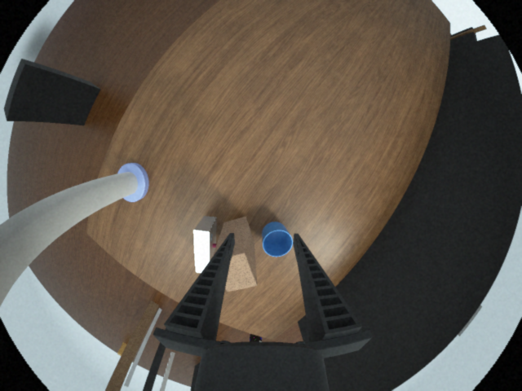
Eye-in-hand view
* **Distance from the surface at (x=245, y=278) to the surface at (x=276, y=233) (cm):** 16.6
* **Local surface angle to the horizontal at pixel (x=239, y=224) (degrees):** 90
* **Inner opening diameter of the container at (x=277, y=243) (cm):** 5.8
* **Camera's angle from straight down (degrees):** 13
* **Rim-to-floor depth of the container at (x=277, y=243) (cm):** 5.0
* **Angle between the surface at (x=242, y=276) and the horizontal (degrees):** 0
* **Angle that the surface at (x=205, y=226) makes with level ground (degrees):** 90
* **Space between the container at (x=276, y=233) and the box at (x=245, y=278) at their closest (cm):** 1.9
